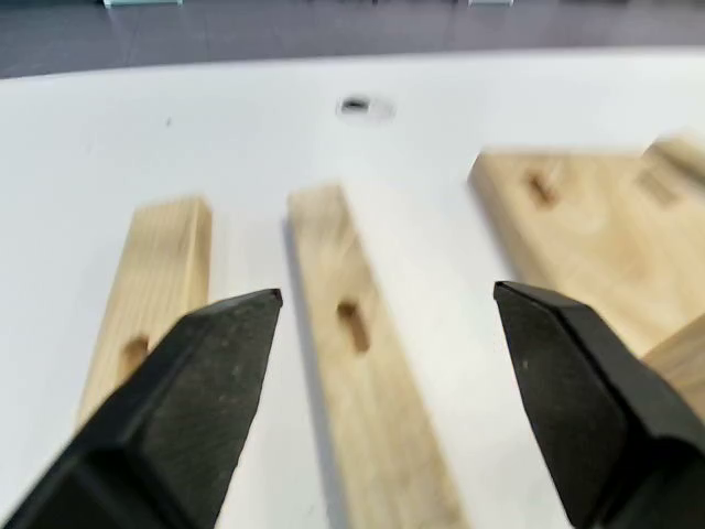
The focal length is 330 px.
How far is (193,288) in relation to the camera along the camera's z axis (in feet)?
0.599

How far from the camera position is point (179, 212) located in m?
0.213

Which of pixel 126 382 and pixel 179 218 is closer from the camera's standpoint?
pixel 126 382

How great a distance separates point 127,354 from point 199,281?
53mm

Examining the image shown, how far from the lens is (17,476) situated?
0.455ft

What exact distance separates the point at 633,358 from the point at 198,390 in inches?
3.06

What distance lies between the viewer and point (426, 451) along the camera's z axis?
13.6 centimetres

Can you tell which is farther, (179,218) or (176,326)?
(179,218)

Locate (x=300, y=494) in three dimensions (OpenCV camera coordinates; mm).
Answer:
(-27, 88, 138)

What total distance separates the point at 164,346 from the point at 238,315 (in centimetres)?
1.6

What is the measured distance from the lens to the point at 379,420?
0.143 meters

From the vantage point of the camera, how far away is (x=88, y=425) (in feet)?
0.164

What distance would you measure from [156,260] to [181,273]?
0.067 ft

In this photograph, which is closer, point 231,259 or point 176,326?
point 176,326

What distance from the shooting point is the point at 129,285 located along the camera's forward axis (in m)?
0.179

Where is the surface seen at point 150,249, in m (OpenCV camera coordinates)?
(-0.125, -0.019, 0.194)

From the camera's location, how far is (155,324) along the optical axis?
163mm

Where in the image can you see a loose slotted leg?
(358,365)
